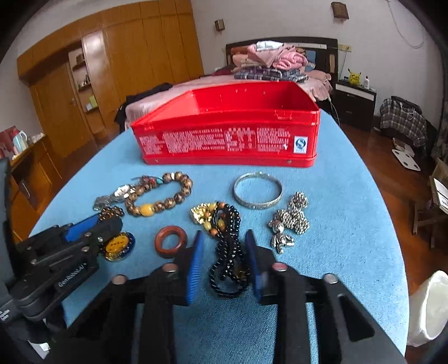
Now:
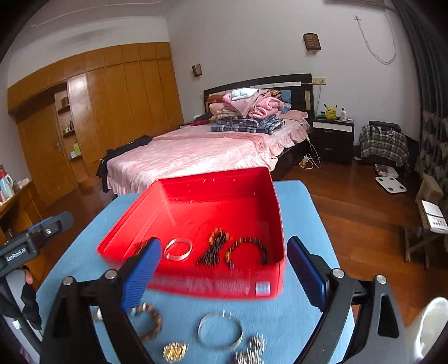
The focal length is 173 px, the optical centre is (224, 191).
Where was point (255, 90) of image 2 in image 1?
[280, 44]
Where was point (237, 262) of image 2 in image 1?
hidden
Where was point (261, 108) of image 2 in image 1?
[285, 60]
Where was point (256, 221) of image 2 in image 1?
hidden
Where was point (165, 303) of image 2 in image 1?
[196, 172]
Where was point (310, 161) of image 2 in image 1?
hidden
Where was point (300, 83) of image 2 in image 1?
[325, 46]
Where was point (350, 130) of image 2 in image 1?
[372, 99]
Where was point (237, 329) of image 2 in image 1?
[275, 188]
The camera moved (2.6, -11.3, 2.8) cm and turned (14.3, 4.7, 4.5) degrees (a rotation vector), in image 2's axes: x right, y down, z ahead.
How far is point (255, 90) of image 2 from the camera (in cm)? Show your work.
Match in image 1: (280, 44)
Lens distortion: too large to triangulate
Depth by eye ≈ 119.8 cm
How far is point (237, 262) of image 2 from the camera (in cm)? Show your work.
Match in image 1: hidden, so can't triangulate
Depth by eye ≈ 22.4 cm
